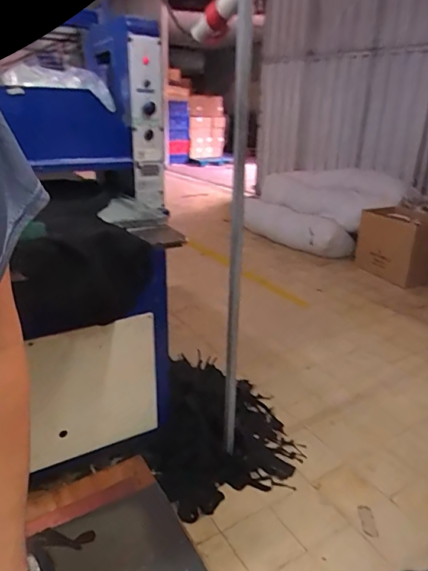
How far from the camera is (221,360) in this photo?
2712mm

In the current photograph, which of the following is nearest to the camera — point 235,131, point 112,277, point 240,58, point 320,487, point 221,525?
point 112,277

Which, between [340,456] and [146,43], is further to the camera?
[340,456]

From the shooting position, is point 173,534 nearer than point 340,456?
Yes

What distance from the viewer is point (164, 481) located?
1.623 metres

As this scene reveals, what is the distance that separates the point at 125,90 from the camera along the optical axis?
1323 mm

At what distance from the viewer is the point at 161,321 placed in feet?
5.054

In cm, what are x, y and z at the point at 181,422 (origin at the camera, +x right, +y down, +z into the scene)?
(-12.9, 54.8, 173.2)

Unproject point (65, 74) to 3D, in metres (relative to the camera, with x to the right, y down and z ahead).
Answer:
(-0.459, -0.654, 1.345)

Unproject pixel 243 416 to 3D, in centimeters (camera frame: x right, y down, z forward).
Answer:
(13.8, 60.4, 200.4)

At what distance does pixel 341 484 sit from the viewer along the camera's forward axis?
1.645 m

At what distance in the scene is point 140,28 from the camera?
127.8 centimetres

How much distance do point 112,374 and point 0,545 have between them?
1234mm

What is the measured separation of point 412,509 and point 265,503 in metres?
0.544

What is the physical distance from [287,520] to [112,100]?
5.000 feet

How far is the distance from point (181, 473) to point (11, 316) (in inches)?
56.60

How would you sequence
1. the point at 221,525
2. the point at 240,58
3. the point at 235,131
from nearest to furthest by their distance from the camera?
the point at 240,58, the point at 235,131, the point at 221,525

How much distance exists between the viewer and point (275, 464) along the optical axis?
5.759 ft

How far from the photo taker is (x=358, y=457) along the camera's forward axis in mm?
1817

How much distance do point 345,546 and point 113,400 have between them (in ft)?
3.065

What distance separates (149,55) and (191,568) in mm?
1447

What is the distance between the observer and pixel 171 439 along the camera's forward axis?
1703 mm

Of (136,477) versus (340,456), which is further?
(340,456)
